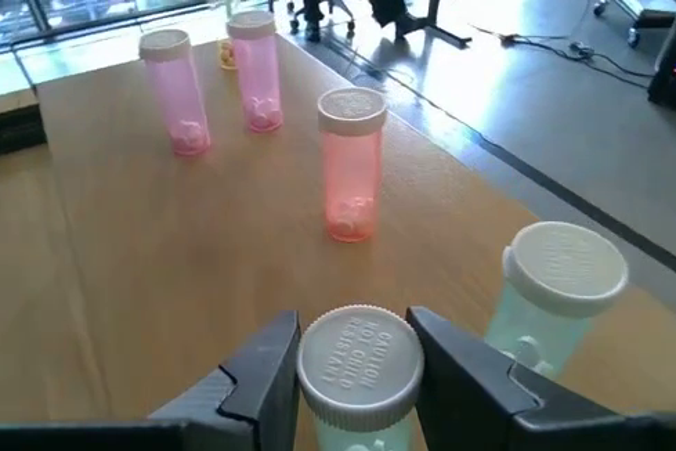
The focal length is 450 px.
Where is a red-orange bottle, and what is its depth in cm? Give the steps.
Pixel: (347, 165)
Endpoints: (351, 87), (351, 241)
Size in the image = 241 − 87 = 154 px
Actual size ≈ 6.5 cm
Distance from the camera = focal length × actual size / size in the image = 450 × 6.5 / 154 = 19.0 cm
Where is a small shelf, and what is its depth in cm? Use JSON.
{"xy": [141, 237], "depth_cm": 21.0}
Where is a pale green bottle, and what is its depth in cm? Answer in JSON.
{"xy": [358, 401], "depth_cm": 8.2}
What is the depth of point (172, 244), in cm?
20.6
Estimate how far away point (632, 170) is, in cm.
179.3
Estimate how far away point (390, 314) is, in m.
0.094
